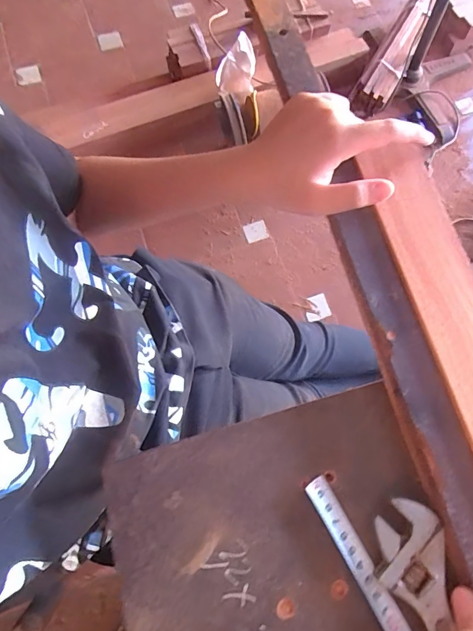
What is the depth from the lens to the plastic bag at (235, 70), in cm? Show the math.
Edge pixels: (243, 30), (239, 101)
Actual span across the view ≈ 22.0 cm
Span in the image = √((243 - 239)² + (101 - 30)²) = 71 px
Focal length ≈ 400 px
Distance = focal length · actual span / span in the image = 400 · 22.0 / 71 = 123.9 cm
